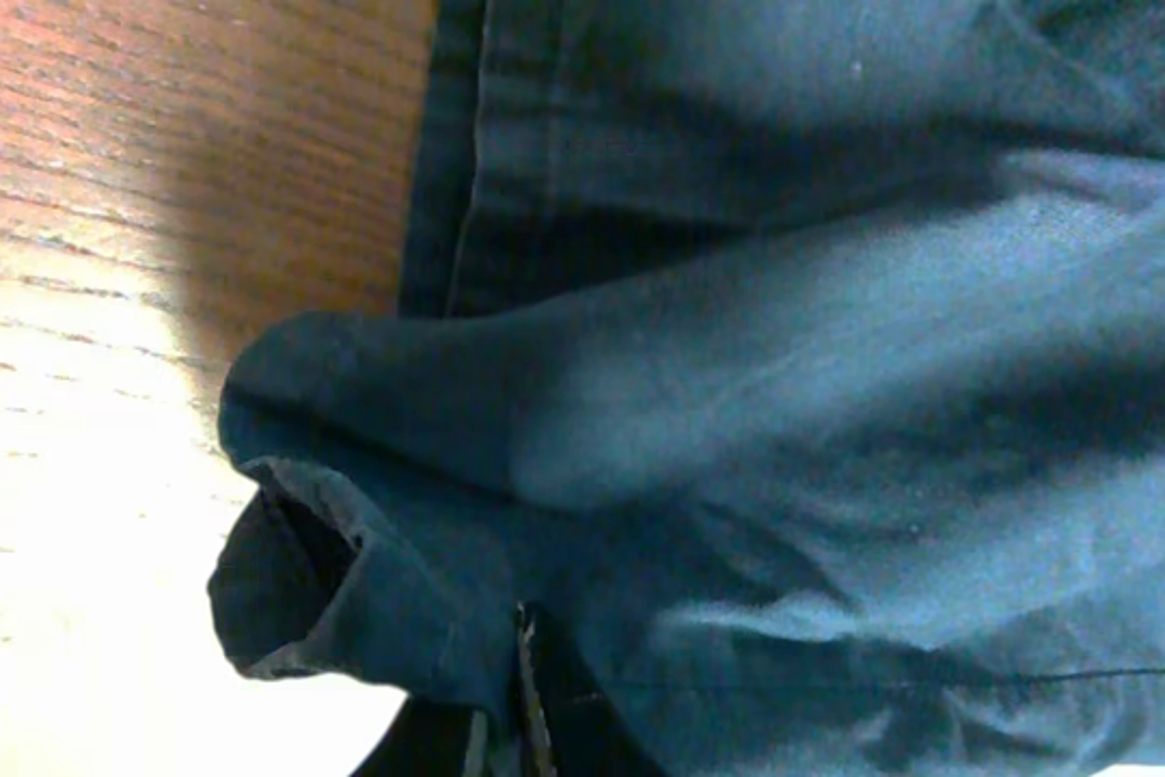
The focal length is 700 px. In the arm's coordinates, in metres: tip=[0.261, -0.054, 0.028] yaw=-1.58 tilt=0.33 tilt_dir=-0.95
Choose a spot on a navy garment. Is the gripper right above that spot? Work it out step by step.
Navy garment: pixel (756, 411)
Going straight down, the gripper lands at: (451, 529)
Offset right in the picture ≈ 0.062 m
Offset up in the picture ≈ 0.018 m
Picture right, in the arm's axes = (cos(yaw), sin(yaw)) = (cos(-1.58), sin(-1.58)) = (-0.009, -1.000)
Picture up, in the arm's axes = (-sin(yaw), cos(yaw)) = (1.000, -0.009)
Move = offset right × picture right + offset up × picture up = 0.062 × (-0.009, -1.000) + 0.018 × (1.000, -0.009) = (0.017, -0.062) m
New position = tip + move = (0.261, -0.054) + (0.017, -0.062) = (0.278, -0.116) m
Distance to move = √(0.017² + (-0.062)²) = 0.064 m
Lined up (within 0.02 m)? 0.064 ≥ 0.02, so no
